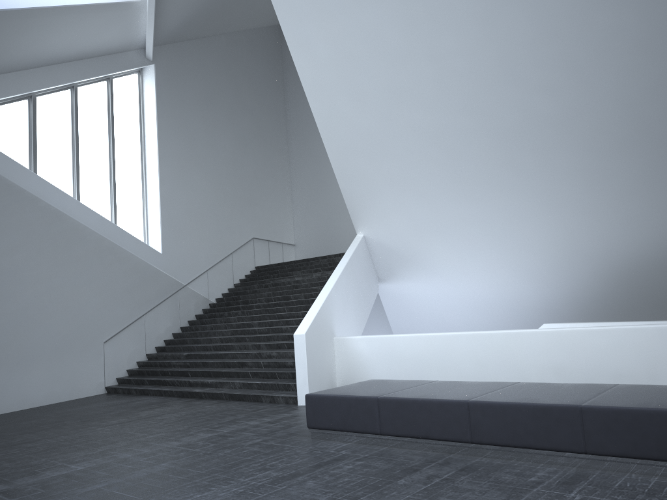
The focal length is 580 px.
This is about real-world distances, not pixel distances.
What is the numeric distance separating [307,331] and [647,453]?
639cm

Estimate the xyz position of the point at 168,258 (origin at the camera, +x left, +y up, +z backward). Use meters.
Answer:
(4.95, -0.26, -17.30)

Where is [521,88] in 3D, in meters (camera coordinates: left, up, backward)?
(-3.16, 2.71, -9.72)

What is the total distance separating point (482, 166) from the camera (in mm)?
11611

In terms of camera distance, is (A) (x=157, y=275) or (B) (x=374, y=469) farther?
(A) (x=157, y=275)

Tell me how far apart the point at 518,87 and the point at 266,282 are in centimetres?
1164

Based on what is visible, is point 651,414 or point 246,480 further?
point 246,480

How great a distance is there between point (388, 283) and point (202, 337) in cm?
569

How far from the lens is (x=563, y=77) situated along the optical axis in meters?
9.15

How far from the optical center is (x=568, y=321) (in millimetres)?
14251

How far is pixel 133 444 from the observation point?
7866 millimetres

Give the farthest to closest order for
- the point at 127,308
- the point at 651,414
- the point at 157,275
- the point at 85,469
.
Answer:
the point at 157,275 > the point at 127,308 > the point at 85,469 > the point at 651,414

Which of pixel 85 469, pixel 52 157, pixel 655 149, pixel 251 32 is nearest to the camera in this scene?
pixel 85 469

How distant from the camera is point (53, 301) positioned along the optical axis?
13.4 meters

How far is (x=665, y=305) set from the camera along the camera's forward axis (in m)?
12.0

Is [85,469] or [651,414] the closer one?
[651,414]

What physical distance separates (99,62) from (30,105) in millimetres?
2403

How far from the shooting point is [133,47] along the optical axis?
16754mm

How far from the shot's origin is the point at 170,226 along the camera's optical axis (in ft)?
57.6

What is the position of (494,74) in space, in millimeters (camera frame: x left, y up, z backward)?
(-2717, 2970, -9774)

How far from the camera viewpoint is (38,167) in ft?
46.5

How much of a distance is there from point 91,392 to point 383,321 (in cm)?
1099

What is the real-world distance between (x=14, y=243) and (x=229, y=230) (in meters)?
8.50
